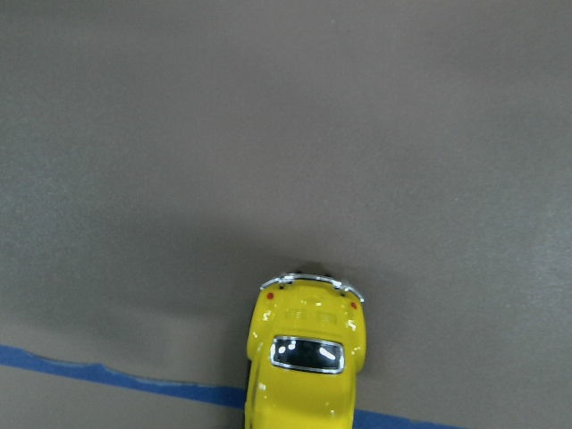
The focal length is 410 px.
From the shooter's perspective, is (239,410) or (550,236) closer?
(550,236)

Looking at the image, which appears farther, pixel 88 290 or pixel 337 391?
pixel 88 290

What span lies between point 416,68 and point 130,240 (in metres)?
0.141

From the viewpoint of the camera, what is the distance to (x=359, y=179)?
0.172m

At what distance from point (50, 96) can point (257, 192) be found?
98 mm

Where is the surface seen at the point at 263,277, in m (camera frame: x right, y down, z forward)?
(-0.010, 0.028, 0.181)

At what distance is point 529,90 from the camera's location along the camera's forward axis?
0.535 feet

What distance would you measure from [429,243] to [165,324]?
122 mm

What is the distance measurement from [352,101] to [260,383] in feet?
0.375

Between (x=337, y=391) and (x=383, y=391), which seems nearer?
(x=337, y=391)

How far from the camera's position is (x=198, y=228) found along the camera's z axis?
180 millimetres

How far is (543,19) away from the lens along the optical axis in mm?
159

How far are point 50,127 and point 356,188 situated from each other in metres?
0.134

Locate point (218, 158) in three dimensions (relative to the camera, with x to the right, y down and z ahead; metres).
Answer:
(-0.029, -0.023, 0.175)

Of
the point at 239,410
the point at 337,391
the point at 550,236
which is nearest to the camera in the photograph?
the point at 337,391

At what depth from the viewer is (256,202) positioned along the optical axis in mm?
176

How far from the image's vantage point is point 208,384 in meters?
0.190

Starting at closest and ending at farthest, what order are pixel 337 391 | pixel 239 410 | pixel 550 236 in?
pixel 337 391, pixel 550 236, pixel 239 410

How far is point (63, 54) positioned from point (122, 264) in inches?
3.66

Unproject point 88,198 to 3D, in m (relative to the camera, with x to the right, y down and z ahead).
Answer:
(-0.087, -0.006, 0.181)

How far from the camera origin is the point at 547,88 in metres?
0.162

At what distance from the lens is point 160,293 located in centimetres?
18.5

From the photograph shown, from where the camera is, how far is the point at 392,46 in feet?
0.538
